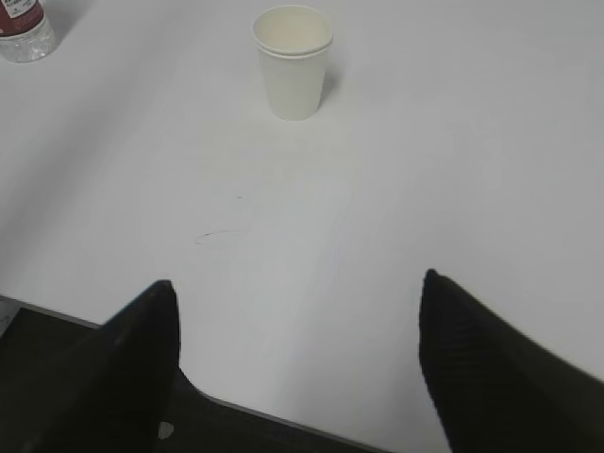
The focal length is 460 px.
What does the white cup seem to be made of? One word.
paper
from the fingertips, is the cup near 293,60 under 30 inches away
yes
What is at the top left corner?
the bottom of a clear bottle
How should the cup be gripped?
gently by its sides, without crushing it
